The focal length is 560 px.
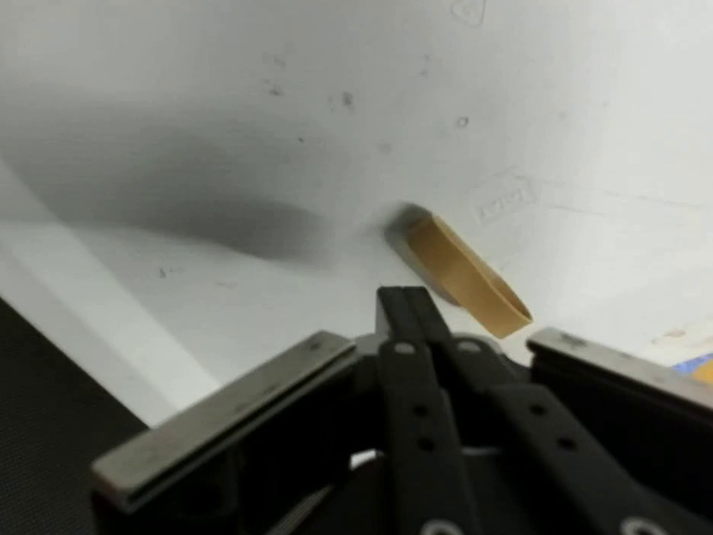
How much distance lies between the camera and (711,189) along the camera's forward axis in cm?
20.0

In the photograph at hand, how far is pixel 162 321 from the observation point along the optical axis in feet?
0.73

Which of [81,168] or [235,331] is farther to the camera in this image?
[235,331]

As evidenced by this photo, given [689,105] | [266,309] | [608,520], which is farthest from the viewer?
[266,309]

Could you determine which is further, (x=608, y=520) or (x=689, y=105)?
(x=689, y=105)

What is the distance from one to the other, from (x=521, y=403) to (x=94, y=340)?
0.19m

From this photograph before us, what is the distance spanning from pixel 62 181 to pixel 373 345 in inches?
5.08

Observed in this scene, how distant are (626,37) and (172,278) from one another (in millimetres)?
171

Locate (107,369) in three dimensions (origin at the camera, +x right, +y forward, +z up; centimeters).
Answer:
(-10.8, 23.5, -4.4)

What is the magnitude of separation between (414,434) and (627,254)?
0.512 feet

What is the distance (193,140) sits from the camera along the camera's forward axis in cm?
18.2

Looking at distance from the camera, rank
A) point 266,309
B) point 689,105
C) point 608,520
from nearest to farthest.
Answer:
point 608,520 → point 689,105 → point 266,309

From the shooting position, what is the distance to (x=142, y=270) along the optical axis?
210mm

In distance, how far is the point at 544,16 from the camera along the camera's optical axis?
16.6cm

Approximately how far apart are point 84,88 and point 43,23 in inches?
0.82

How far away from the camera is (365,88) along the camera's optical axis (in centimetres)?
17.5

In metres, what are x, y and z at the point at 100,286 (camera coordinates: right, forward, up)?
(-0.101, 0.213, -0.007)

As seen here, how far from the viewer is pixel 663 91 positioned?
18.0 centimetres

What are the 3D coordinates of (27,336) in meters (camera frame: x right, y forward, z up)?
(-0.140, 0.228, -0.029)

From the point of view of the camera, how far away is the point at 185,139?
18.2 cm

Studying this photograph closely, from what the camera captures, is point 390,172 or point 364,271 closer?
point 390,172

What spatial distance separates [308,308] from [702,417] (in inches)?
5.63

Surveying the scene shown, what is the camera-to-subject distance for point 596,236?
0.685 ft
